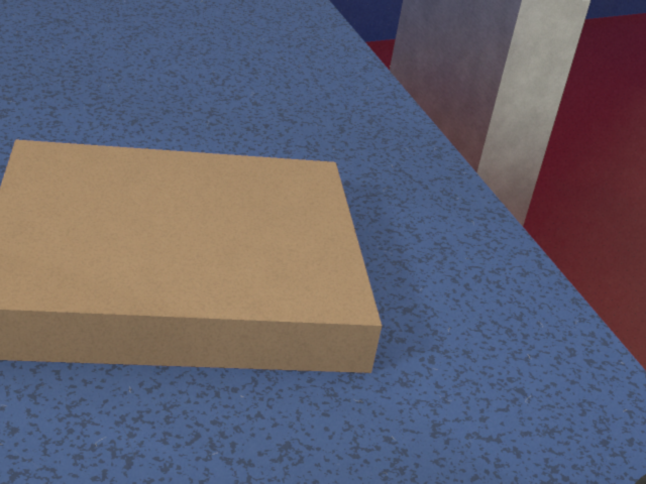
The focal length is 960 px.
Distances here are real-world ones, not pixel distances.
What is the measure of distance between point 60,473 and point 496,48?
157.8 cm

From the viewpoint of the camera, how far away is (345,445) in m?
0.54

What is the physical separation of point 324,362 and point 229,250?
3.84 inches

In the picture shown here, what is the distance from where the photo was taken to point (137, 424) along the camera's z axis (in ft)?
1.74

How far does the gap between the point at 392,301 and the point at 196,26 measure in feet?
1.71

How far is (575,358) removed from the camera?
25.33 inches

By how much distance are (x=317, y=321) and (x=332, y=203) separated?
0.14m

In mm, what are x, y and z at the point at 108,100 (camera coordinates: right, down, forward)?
(-195, -129, 874)

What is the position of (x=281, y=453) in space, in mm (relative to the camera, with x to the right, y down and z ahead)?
(-23, 116, 529)

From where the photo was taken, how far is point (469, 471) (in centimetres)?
53.9

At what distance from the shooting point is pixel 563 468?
552mm

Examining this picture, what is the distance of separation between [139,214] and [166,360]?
4.63 inches

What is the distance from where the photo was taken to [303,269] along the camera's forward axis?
616 millimetres

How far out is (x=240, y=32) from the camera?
1.07 m

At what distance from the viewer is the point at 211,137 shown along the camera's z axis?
84.0 centimetres

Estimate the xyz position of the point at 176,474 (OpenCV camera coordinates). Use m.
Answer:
(-0.077, 0.122, 0.505)

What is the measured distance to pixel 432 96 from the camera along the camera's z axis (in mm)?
2194

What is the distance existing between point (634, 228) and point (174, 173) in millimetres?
2090
